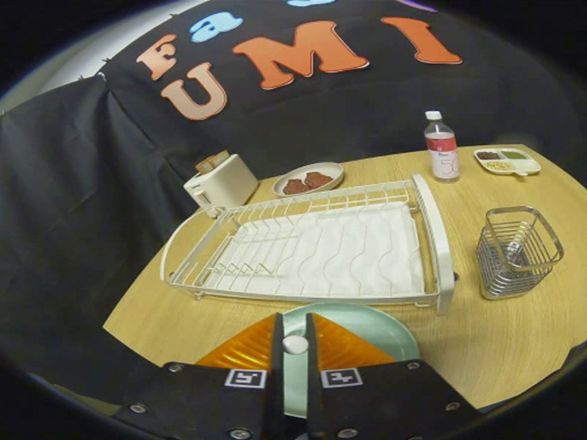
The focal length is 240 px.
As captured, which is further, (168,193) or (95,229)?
(168,193)

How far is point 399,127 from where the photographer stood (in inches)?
23.36

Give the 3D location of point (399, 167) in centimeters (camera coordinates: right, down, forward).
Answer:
(26.5, -15.4, 55.3)

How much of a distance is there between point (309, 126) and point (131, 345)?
835 mm

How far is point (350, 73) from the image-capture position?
527mm

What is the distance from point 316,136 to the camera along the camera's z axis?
70.3cm

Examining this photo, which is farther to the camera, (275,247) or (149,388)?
(275,247)

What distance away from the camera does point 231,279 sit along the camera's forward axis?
1.436 feet

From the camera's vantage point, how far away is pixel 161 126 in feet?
2.77

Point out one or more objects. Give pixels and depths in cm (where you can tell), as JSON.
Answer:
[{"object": "plate", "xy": [373, 328], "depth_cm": 23.2}, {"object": "wire basket", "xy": [516, 253]}]

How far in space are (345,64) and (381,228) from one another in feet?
1.69

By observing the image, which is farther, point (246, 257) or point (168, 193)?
point (168, 193)

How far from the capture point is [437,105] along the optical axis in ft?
1.65

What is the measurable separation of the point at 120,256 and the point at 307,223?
868 millimetres

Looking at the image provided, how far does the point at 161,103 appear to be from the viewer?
755mm

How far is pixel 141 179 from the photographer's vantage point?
0.91 metres

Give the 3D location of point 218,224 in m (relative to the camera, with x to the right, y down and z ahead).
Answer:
(-0.172, 0.009, 0.534)

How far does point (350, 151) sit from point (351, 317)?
0.59m
